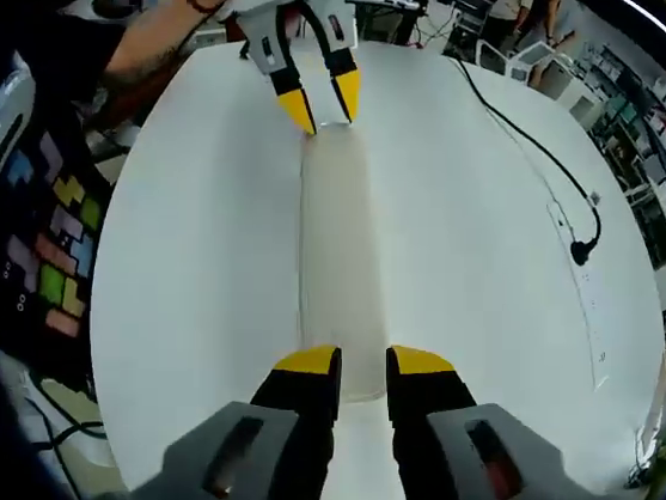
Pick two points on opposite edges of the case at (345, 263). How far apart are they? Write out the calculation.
Physical size ~ 5.3 cm
Endpoints: (300, 266), (378, 261)
Size in the image = sqrt((378 - 300)**2 + (266 - 261)**2) = 78 px
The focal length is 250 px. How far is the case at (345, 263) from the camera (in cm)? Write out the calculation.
Depth = focal length * physical size / size in the image = 250 * 5.3 / 78 = 17.0 cm
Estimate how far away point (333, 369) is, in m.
0.087
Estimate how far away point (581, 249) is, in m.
0.257
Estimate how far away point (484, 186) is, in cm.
28.4
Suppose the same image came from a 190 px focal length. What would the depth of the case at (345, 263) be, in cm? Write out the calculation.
Depth = focal length * physical size / size in the image = 190 * 5.3 / 78 = 12.9 cm
